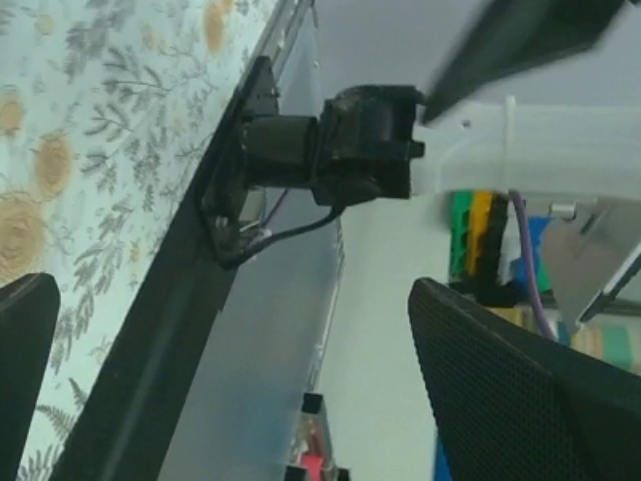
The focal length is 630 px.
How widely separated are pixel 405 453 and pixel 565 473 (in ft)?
8.801

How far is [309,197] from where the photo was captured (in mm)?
760

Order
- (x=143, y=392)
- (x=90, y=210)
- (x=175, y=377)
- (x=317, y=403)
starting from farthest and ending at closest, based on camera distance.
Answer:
(x=317, y=403) > (x=175, y=377) > (x=143, y=392) > (x=90, y=210)

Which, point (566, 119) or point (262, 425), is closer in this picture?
point (566, 119)

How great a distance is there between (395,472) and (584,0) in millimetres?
2601

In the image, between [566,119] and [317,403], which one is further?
[317,403]

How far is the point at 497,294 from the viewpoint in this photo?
3116 mm

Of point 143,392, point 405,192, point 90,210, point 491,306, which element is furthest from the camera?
point 491,306

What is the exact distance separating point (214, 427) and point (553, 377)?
48.1cm

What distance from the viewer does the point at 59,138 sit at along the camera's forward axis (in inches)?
11.17

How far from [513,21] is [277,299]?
576 mm

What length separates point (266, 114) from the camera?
57.8cm

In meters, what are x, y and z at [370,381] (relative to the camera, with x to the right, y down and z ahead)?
(0.206, 0.604, 2.782)

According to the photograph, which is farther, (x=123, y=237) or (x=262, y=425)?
(x=262, y=425)

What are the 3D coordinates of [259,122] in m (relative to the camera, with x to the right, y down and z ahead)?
(-0.051, -0.099, 0.518)

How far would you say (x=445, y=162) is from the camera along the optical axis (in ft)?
1.517

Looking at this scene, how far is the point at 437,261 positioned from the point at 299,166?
2694 mm

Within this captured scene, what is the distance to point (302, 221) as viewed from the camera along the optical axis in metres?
0.740

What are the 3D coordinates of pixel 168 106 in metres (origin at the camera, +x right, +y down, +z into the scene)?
(-0.098, -0.087, 0.394)

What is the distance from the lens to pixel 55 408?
298mm

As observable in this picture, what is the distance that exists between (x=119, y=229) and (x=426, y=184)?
232 mm

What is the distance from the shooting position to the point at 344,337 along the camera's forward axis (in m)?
2.892

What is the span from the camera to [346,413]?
8.870 feet
